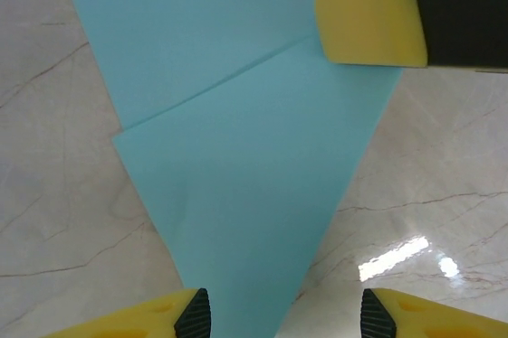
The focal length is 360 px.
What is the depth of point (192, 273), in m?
0.110
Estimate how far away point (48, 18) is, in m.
0.100
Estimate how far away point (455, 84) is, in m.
0.117
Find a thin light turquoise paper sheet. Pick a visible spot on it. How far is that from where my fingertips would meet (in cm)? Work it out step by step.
Where the fingertips would meet: pixel (284, 307), depth ≈ 9.3 cm
Thin light turquoise paper sheet: pixel (242, 172), depth ≈ 11.1 cm
Ahead = object depth - fingertip depth = 11.1 - 9.3 = 1.8 cm
Right of the fingertips ≈ -1.3 cm
Down from the fingertips ≈ -3.5 cm
Total distance = √(ahead² + right² + down²) = √(1.8² + (-1.3)² + (-3.5)²) = 4.1 cm
